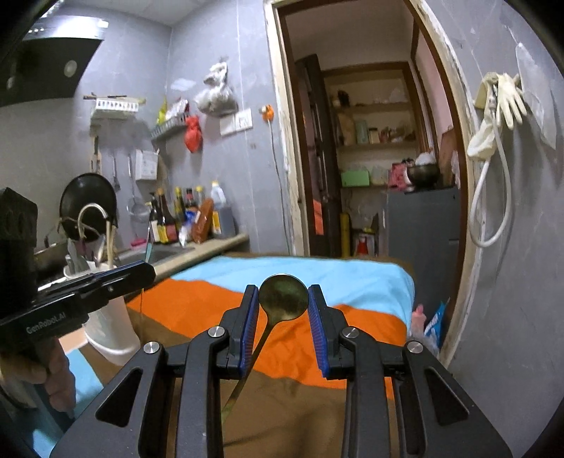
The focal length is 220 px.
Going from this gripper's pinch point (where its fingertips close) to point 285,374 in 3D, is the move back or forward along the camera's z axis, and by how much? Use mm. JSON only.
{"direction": "forward", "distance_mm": 73}

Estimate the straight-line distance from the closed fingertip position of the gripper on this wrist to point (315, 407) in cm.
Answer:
12.8

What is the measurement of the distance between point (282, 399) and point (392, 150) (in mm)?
2092

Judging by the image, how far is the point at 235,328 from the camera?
84 mm

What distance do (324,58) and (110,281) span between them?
7.881ft

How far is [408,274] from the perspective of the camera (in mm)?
380

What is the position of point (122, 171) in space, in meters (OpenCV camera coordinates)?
(-0.805, -0.328, 0.856)

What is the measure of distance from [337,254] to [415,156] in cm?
118.7

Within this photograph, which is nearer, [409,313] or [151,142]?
[409,313]

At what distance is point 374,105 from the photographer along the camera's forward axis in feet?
5.310

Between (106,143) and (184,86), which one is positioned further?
(184,86)

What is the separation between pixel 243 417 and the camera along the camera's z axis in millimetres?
142

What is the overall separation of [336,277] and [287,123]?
2.126 feet

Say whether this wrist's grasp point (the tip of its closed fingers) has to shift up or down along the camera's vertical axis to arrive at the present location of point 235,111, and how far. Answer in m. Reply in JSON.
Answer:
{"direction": "up", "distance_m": 0.584}

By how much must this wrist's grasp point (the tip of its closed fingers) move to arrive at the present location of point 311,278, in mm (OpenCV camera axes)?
(60, 47, 285)

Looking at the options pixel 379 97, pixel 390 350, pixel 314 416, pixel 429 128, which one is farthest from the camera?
pixel 379 97

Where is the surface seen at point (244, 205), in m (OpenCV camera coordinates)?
(-0.155, -0.130, 0.936)

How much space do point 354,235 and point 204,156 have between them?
1.469 meters

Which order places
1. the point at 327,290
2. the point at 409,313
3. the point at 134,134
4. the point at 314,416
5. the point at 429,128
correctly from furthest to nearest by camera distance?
the point at 429,128, the point at 134,134, the point at 327,290, the point at 409,313, the point at 314,416

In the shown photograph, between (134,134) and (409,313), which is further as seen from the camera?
(134,134)

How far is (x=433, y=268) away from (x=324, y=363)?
1200 millimetres

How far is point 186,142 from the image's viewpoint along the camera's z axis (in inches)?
35.58

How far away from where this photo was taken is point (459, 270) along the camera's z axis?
66.8 cm

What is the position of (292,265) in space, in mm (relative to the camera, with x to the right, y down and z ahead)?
(28, 66, 467)

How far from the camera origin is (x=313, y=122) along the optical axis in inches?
57.83

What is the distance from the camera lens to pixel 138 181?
94.8cm

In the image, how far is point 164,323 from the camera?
30.7cm
